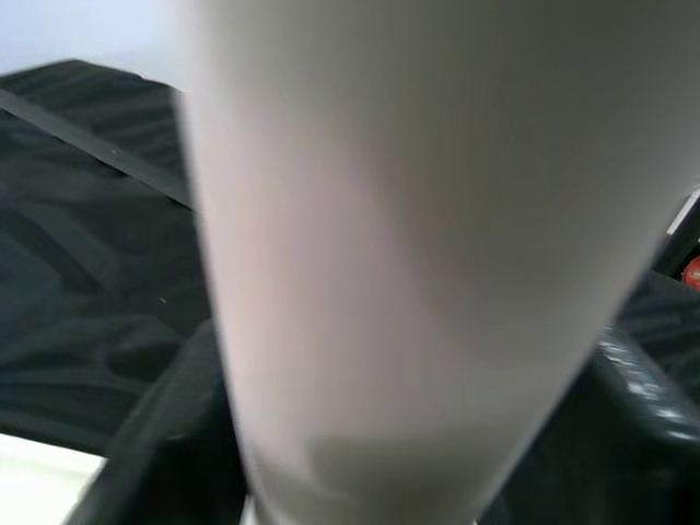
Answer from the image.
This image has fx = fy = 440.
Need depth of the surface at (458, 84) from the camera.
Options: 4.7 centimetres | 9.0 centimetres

4.7 centimetres

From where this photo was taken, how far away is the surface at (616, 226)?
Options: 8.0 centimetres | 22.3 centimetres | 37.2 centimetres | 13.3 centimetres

8.0 centimetres

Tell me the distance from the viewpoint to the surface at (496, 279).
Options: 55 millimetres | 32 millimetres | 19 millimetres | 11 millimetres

55 millimetres

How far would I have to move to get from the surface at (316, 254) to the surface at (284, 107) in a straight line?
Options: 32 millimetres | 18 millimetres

18 millimetres

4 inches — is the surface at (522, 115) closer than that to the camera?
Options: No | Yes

Yes

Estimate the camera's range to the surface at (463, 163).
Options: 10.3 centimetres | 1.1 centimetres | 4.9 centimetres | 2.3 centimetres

4.9 centimetres

